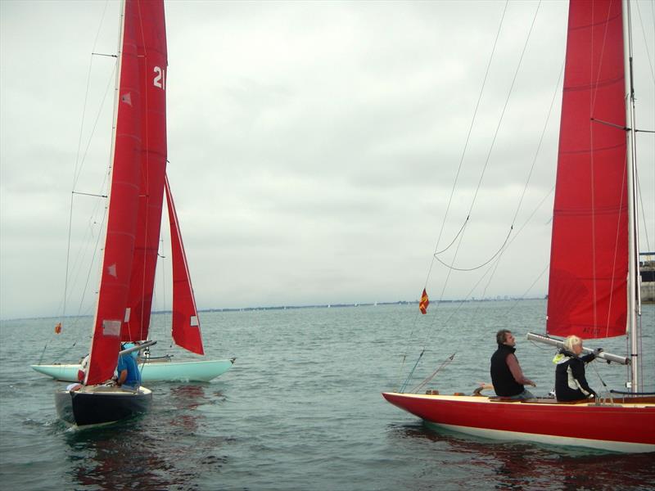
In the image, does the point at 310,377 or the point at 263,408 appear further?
the point at 310,377

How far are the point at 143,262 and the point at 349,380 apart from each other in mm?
9124

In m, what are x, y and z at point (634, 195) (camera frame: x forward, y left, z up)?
(11.44, -5.88, 0.97)

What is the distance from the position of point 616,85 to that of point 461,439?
25.4 ft

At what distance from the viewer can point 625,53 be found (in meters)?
11.7

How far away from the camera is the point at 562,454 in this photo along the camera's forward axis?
34.3 feet

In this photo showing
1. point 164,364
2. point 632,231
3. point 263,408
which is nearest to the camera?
point 632,231

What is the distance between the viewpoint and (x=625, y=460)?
9.93 metres

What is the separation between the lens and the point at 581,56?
41.1 ft

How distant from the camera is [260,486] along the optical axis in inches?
382

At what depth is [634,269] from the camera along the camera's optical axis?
11.3 metres

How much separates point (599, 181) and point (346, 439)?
7512 millimetres

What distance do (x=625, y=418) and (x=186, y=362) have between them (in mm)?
16363

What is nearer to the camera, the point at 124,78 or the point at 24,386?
the point at 124,78

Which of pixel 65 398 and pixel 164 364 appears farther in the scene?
pixel 164 364

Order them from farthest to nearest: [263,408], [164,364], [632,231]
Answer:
[164,364]
[263,408]
[632,231]

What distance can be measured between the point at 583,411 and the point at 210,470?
658 cm

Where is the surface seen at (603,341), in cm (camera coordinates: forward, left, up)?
(3488, -1615, -562)

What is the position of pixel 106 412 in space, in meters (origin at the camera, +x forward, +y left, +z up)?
(13.50, 4.99, -3.77)

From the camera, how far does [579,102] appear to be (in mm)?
12461

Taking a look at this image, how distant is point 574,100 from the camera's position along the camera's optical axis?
12539 mm

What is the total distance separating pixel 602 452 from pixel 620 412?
2.87 feet

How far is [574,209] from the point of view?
40.6 ft
